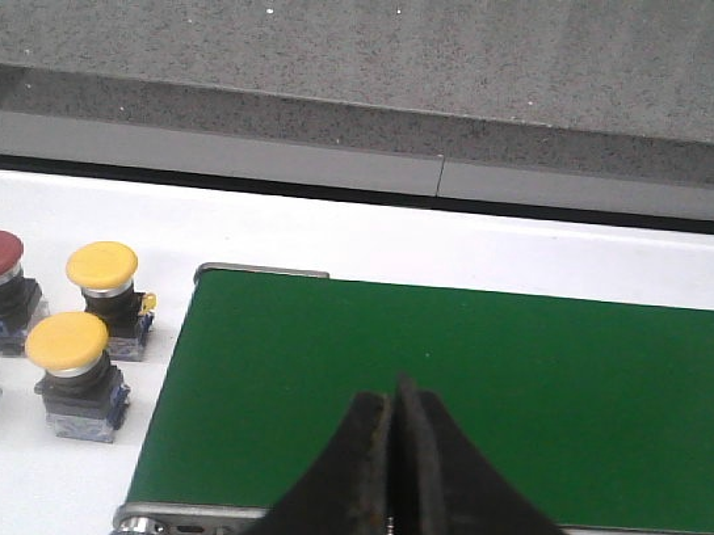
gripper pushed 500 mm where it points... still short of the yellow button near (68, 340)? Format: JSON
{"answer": false}
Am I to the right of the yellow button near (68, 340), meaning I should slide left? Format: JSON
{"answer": true}
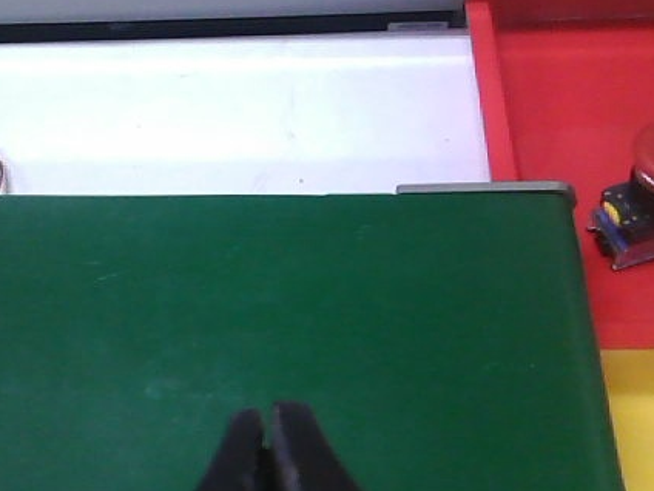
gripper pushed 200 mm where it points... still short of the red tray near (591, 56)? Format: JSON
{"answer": true}
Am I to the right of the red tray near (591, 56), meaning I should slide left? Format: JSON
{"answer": false}
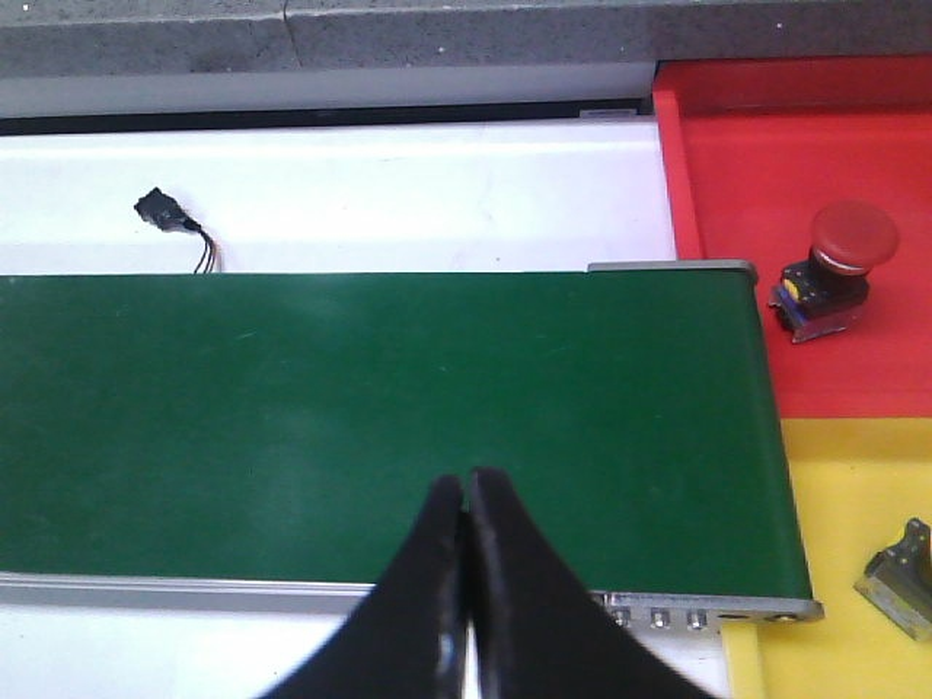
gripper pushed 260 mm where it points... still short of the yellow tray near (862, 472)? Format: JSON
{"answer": false}
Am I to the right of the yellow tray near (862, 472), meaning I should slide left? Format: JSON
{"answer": false}
